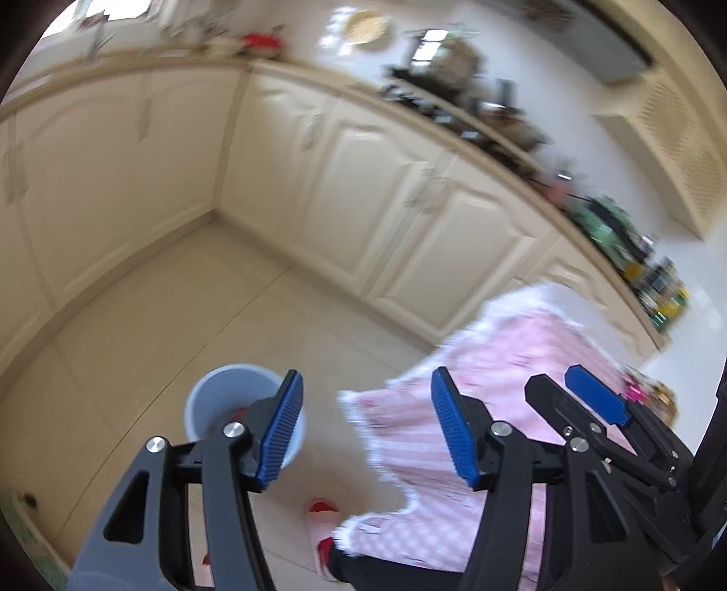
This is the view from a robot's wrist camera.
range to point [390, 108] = 67 centimetres
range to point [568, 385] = 15 centimetres
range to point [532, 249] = 76 centimetres
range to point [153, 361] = 67 centimetres
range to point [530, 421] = 22 centimetres
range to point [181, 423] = 60 centimetres
